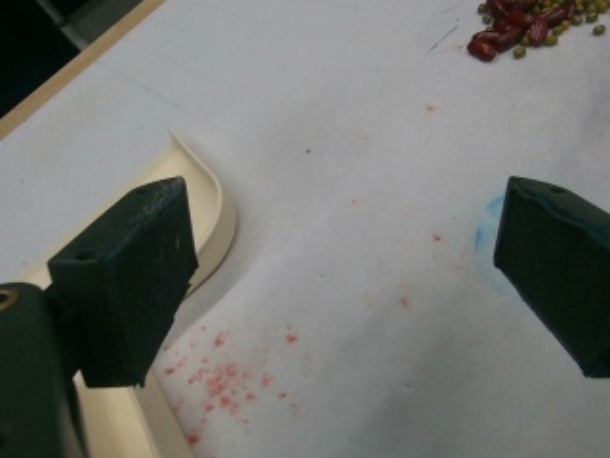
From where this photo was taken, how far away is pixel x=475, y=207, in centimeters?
16.1 cm.
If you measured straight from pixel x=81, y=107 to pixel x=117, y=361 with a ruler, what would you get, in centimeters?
32.2 cm.
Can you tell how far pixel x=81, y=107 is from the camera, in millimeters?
337 mm.
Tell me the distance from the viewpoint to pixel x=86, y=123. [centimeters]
31.9 cm.
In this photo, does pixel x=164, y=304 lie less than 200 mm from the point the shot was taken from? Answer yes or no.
Yes.
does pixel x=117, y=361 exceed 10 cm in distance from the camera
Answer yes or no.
No.
